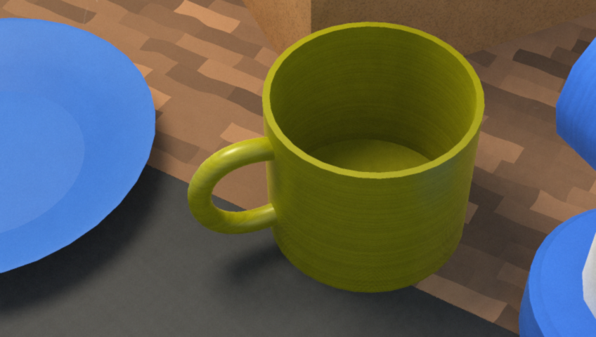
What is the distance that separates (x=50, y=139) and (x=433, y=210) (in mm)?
201

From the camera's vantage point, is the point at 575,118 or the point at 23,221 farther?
the point at 23,221

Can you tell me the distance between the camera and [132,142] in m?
0.48

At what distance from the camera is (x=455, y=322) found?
0.43 metres

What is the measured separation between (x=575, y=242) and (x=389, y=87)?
11.2 centimetres

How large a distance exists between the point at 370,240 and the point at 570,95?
0.371 feet

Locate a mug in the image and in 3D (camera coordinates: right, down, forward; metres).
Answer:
(361,126), at (0.031, -0.020, 0.490)

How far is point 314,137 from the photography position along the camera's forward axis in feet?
1.59

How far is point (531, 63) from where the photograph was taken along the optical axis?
1.760ft

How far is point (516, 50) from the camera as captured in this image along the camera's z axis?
54.3 cm

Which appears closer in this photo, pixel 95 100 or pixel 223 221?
pixel 223 221

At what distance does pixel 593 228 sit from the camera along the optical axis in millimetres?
420

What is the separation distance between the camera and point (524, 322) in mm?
412

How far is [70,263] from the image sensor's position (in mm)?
455

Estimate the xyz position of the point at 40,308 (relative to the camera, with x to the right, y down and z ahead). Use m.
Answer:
(-0.112, 0.061, 0.440)

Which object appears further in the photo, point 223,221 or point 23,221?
point 23,221

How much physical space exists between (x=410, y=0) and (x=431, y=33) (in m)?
0.03

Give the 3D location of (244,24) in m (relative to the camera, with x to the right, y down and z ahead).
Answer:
(-0.030, -0.079, 0.560)
